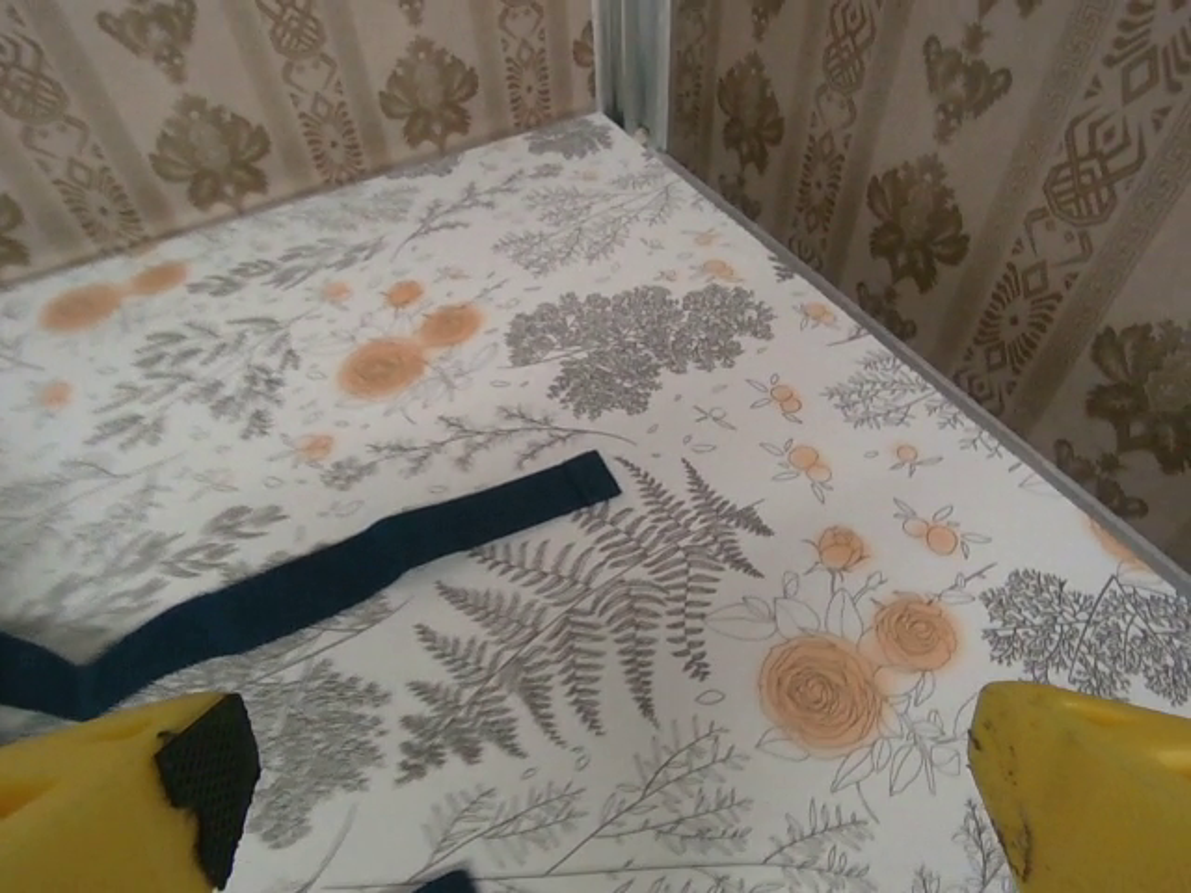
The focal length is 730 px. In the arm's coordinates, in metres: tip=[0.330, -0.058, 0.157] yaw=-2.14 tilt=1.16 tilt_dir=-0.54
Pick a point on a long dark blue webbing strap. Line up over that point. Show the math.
Long dark blue webbing strap: pixel (354, 559)
Spot straight below the gripper: below the image
Gap right in the image ≈ -0.100 m
Gap up in the image ≈ 0.114 m
Image right, in the arm's axes = (cos(yaw), sin(yaw)) = (cos(-2.14), sin(-2.14)) = (-0.539, -0.842)
Image up, in the arm's axes = (-sin(yaw), cos(yaw)) = (0.842, -0.539)
Move = gap right * image right + gap up * image up = -0.100 * (-0.539, -0.842) + 0.114 * (0.842, -0.539) = (0.150, 0.023) m
Target = tip + move = (0.330, -0.058) + (0.150, 0.023) = (0.480, -0.035) m
Length of the move = sqrt(0.150^2 + 0.023^2) = 0.152 m
Lined up before moving (within 0.02 m)? 0.152 >= 0.02, so no
